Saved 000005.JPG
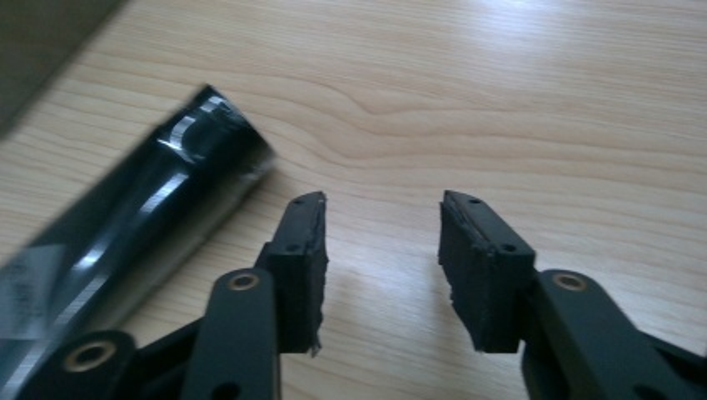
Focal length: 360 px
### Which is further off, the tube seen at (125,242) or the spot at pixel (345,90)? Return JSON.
{"estimate": "spot at pixel (345,90)"}

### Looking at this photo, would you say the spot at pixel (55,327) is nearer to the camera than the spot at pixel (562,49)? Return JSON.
{"estimate": true}

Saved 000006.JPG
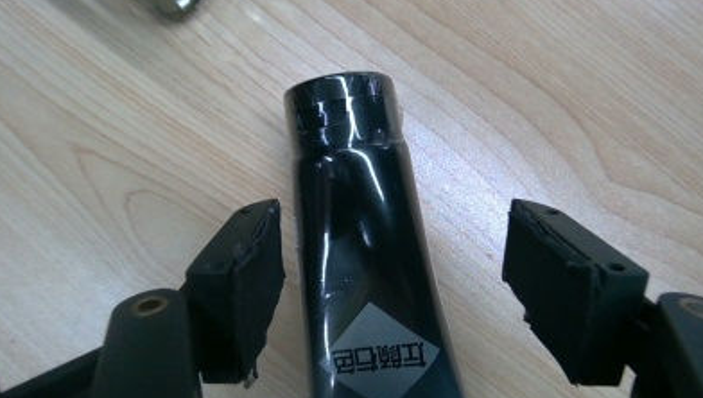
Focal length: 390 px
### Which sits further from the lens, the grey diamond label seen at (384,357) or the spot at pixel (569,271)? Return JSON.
{"estimate": "grey diamond label seen at (384,357)"}

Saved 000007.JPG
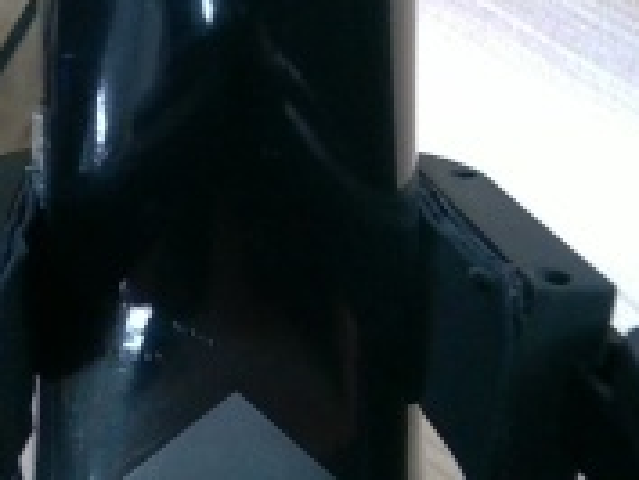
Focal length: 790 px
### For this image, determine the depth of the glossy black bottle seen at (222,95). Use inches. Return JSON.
{"estimate_in": 2.9}

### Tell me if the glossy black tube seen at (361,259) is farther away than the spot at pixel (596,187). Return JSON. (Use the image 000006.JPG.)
{"estimate": false}

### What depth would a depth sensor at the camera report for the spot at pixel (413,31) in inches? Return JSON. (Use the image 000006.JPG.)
{"estimate_in": 6.2}

